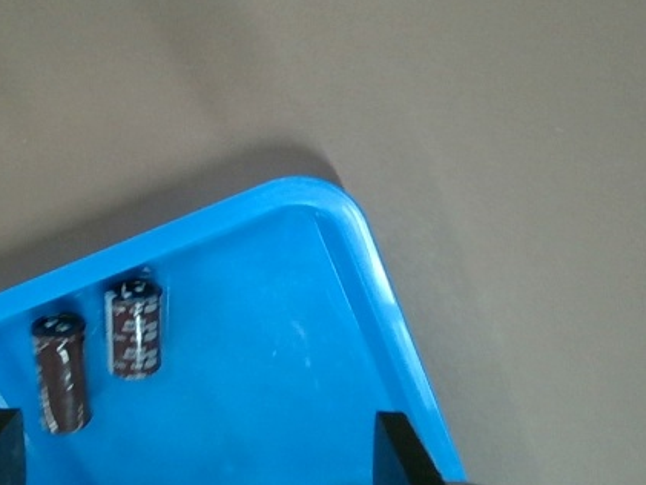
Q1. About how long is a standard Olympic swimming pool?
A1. A standard Olympic swimming pool is 50 metres long.

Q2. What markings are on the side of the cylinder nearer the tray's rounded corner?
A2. It has rows of pale printed marks on its dark brown side.

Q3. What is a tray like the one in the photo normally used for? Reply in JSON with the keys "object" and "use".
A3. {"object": "tray", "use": "holding or carrying small items"}

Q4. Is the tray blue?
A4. Yes, the tray is blue.

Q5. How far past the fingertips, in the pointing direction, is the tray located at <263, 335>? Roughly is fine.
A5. 17 cm

